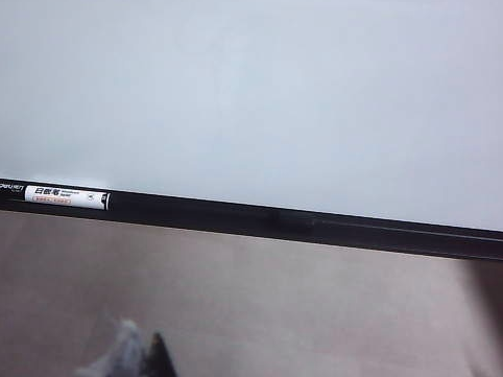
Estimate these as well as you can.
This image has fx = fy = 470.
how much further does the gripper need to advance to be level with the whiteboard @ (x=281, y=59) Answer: Approximately 28.8 centimetres.
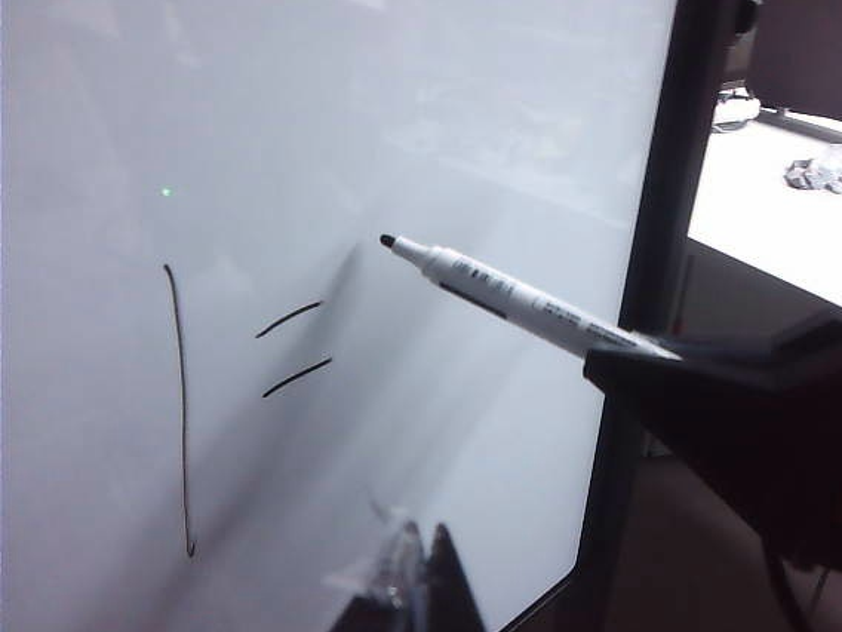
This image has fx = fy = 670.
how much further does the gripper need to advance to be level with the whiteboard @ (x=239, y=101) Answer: Approximately 14.5 centimetres.
